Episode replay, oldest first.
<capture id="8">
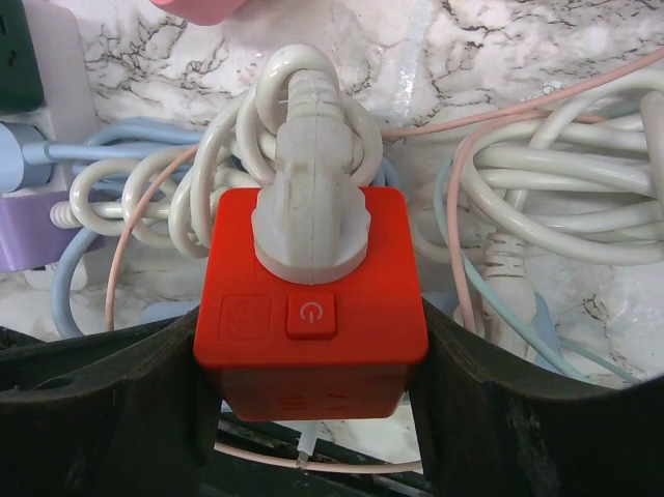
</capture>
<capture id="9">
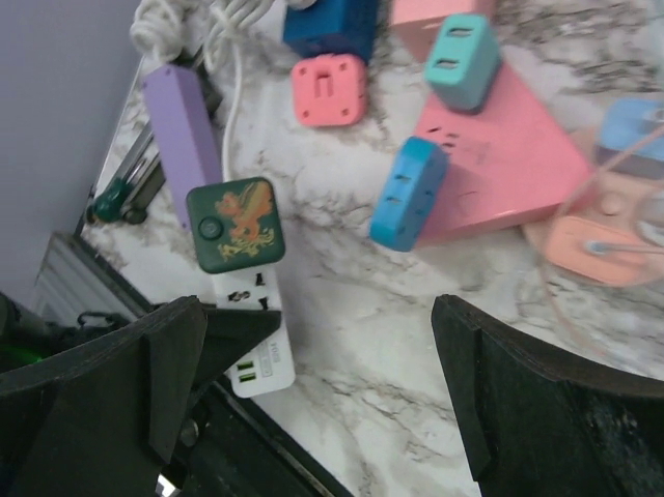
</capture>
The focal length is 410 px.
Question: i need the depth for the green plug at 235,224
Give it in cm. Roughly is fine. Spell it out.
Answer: twenty-six centimetres

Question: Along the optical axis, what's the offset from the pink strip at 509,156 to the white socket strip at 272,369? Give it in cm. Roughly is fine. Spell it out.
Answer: eight centimetres

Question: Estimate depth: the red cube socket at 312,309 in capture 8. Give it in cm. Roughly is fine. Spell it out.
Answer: ten centimetres

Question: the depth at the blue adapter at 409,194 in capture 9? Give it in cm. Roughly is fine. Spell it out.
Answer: twenty-two centimetres

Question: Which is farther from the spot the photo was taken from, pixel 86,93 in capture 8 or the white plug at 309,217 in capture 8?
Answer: pixel 86,93 in capture 8

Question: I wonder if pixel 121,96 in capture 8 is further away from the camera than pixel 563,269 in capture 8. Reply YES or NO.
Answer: YES

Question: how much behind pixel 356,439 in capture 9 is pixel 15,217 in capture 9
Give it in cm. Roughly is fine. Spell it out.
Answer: twenty-one centimetres

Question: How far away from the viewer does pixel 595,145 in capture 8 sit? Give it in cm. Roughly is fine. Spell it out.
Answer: fifteen centimetres

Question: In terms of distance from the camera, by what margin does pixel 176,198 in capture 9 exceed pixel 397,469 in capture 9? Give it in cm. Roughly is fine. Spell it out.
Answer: nine centimetres

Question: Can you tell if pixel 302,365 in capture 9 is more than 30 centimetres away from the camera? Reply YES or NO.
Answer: YES

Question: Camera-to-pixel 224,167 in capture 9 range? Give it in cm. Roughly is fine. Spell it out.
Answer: forty-three centimetres

